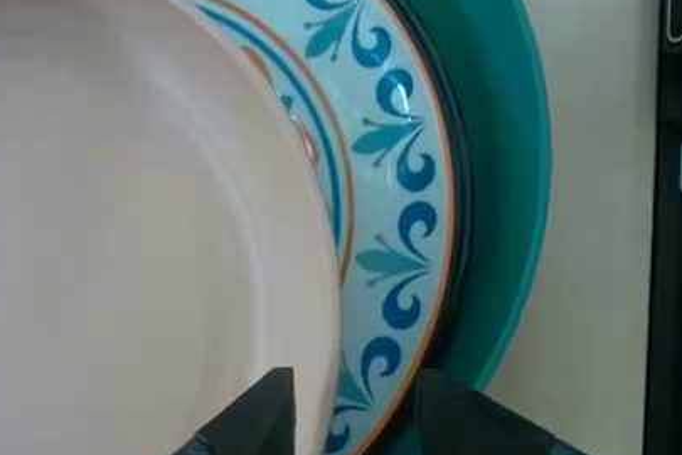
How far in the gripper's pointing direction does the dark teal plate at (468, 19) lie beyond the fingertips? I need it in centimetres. Estimated 8.0 centimetres.
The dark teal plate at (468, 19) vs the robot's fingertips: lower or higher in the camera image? The dark teal plate at (468, 19) is higher in the camera image.
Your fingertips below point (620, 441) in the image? No.
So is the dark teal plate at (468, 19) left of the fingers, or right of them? For the dark teal plate at (468, 19), it's right.
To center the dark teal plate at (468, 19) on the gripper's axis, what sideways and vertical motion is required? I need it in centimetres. It's 3.7 centimetres to the right and 7.7 centimetres up in the gripper's frame.
